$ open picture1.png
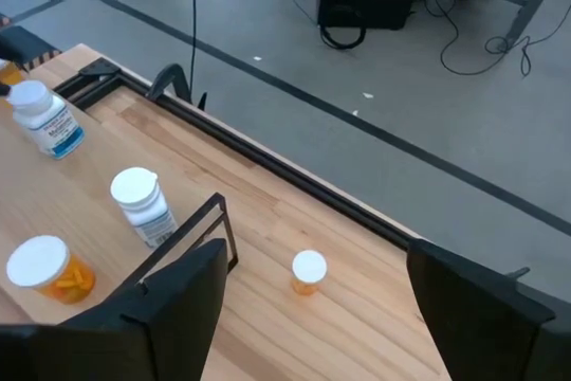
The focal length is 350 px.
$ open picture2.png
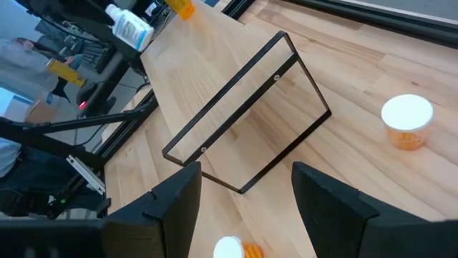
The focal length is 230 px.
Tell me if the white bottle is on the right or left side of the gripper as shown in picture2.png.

Left

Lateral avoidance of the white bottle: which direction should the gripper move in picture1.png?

Right

